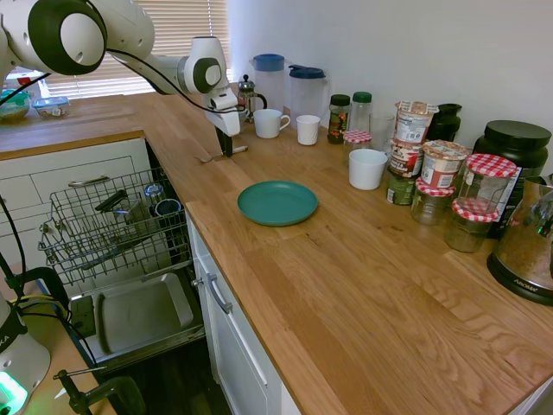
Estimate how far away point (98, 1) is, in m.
0.547
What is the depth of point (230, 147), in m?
1.056
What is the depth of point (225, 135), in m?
1.019
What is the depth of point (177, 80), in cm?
84.7
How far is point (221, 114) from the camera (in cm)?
92.9
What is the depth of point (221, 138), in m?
1.079
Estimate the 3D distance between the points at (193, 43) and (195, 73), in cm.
10.9
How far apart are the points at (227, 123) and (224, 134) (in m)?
0.083
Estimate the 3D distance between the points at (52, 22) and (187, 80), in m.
0.400
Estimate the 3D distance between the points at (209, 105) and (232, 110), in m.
0.071
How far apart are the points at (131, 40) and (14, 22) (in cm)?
19.4
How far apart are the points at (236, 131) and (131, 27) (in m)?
0.399
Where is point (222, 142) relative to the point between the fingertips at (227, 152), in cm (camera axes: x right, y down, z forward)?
-1.6, -3.2, -0.8
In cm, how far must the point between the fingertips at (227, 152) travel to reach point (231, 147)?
4.2
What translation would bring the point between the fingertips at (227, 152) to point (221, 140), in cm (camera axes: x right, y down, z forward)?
-1.8, -3.7, -1.3
